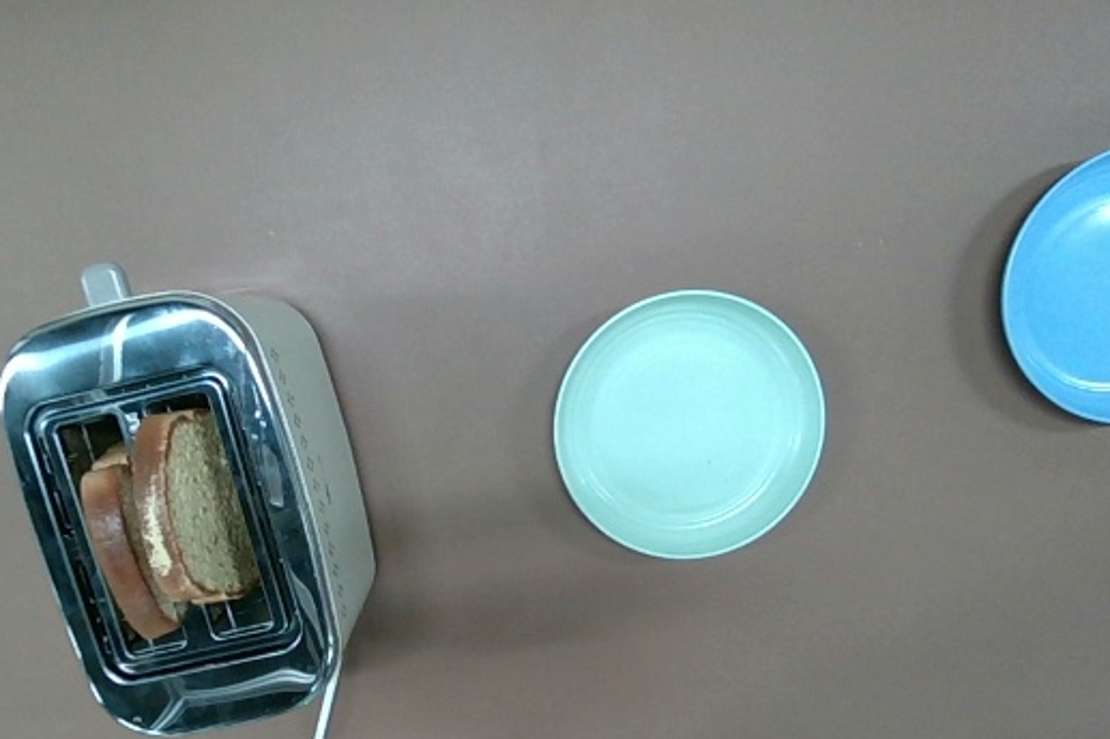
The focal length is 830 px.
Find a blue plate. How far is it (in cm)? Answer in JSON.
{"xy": [1081, 265], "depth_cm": 60.0}
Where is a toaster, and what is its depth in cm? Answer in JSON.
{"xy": [241, 357], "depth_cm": 44.6}
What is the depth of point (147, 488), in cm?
42.2
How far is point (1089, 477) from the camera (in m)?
0.636
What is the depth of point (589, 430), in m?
0.626
